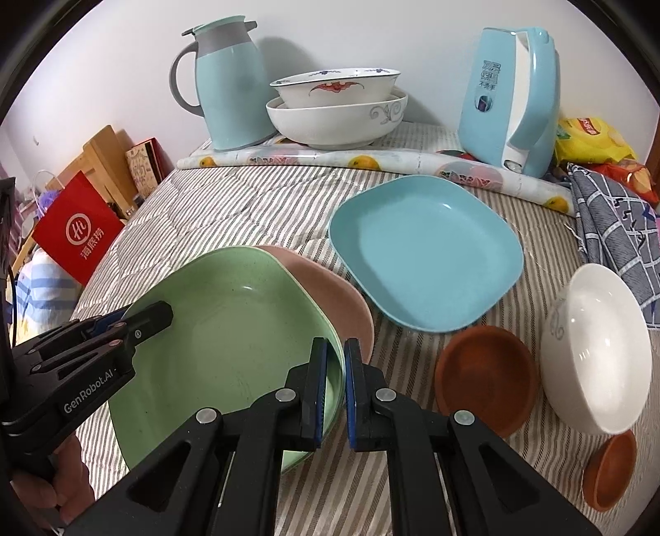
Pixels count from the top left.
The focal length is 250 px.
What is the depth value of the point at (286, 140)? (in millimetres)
That's 355 mm.
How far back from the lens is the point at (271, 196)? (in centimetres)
It's about 27.3 cm away.
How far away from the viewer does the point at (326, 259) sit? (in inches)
It's 8.4 in away.
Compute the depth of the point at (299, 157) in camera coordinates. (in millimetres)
Its depth is about 287 mm.
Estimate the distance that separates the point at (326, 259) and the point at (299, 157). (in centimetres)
approx 15.8 cm
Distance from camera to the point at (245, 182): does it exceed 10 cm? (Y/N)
Y
